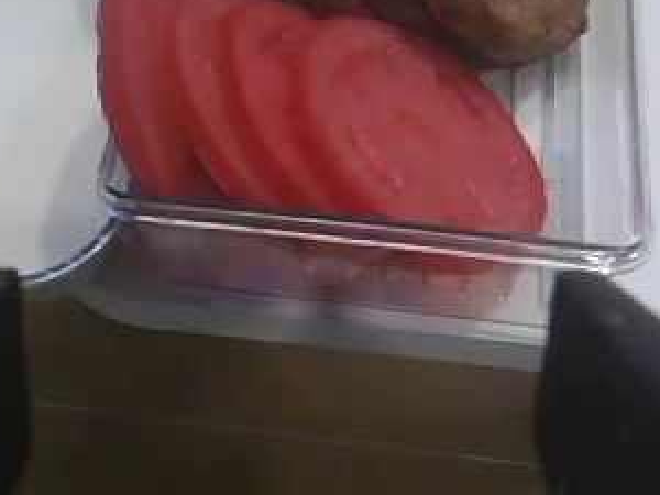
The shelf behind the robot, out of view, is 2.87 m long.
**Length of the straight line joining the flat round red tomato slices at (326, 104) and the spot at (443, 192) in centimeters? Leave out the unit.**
3.8

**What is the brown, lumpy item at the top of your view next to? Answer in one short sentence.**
It is next to the red tomato slices.

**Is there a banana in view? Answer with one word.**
No

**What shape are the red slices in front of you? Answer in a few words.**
Flat and round

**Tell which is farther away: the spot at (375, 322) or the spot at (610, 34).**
spot at (610, 34)

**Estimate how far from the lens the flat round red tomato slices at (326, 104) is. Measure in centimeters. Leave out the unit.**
27.1

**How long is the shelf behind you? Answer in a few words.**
2.87 m

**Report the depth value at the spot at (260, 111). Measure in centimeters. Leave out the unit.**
26.3

